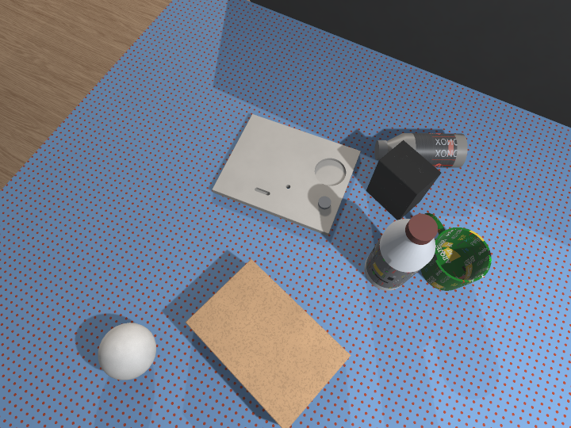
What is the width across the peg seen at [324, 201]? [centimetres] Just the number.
1.9
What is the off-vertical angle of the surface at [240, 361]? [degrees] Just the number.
90
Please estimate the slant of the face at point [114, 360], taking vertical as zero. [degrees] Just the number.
67
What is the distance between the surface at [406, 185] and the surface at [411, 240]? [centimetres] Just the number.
11.9
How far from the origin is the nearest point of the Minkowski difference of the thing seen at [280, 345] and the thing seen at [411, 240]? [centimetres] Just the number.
9.9
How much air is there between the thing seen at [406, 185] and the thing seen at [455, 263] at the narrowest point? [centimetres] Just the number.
2.0
